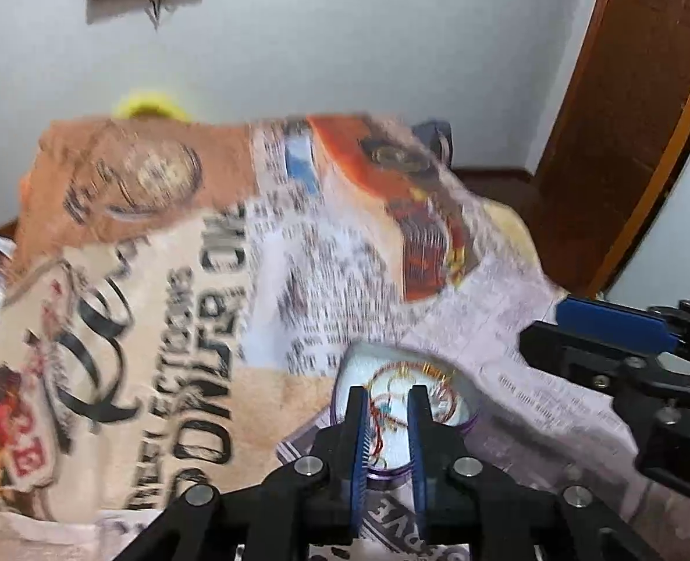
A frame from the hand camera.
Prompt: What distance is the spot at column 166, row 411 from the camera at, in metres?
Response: About 0.209 m.

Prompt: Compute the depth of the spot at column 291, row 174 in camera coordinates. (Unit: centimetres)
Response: That's 60.8 cm.

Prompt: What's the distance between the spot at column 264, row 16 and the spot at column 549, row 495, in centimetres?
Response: I get 139.8 cm.

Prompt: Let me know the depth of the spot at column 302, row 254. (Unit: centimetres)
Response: It's about 32.2 cm away.

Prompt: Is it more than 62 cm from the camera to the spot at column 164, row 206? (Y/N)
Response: N

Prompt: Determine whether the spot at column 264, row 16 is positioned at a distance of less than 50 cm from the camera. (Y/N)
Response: N

